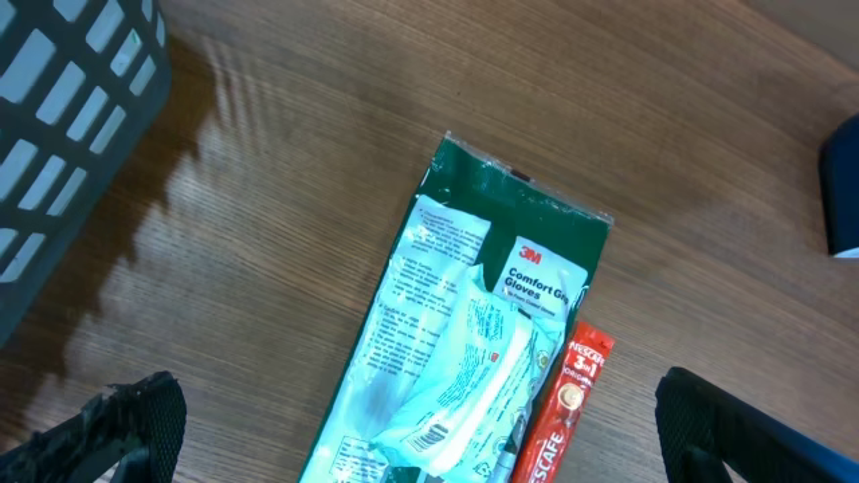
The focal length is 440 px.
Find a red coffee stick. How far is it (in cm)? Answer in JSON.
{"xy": [588, 348], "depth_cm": 30.3}
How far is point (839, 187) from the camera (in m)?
0.36
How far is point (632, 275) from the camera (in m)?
0.33
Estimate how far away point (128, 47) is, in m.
0.21
